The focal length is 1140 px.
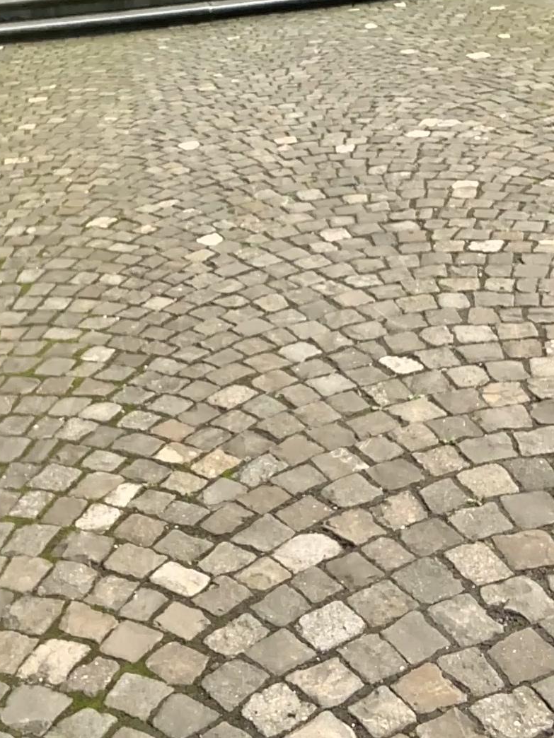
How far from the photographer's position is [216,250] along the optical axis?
3.52m

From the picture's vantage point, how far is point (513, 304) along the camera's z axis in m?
3.01

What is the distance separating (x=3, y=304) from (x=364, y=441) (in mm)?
1328

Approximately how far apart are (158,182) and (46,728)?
2.77m

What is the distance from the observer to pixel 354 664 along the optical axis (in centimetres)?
183

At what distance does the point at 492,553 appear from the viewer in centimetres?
206

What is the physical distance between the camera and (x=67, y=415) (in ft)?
8.66

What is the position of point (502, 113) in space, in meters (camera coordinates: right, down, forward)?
(0.94, -1.07, 4.74)

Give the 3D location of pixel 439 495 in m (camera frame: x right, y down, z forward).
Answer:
(0.31, 0.24, 2.24)

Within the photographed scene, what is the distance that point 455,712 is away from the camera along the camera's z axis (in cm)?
173

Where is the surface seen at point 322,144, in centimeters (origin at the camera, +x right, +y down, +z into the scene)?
(18, -90, 451)

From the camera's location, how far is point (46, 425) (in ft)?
8.53

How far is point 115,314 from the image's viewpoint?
3135 mm

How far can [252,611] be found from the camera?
196 cm

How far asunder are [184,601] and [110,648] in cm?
17
